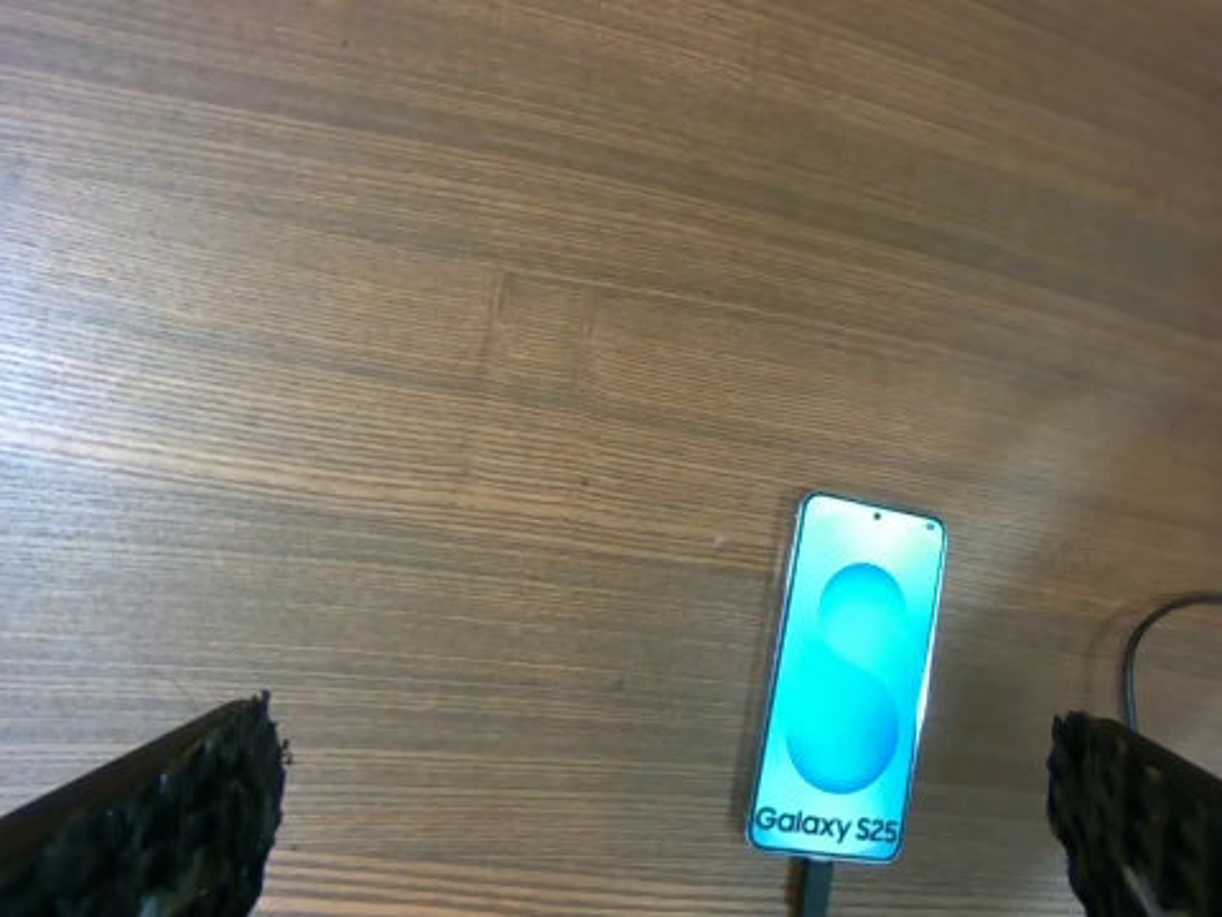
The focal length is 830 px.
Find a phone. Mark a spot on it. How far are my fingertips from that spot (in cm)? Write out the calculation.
Where the fingertips would meet: at (675, 753), depth: about 9.5 cm
Phone: at (849, 686), depth: about 34.3 cm
Forward = object depth - fingertip depth = 34.3 - 9.5 = 24.8 cm
Right of the fingertips: about 6.9 cm
Down from the fingertips: about 6.0 cm
Straight-line distance = sqrt(forward^2 + right^2 + down^2) = sqrt(24.8^2 + 6.9^2 + 6.0^2) = 26.4 cm
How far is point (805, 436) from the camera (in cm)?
35.7
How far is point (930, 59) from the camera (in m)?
0.394
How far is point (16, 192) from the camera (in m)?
0.280
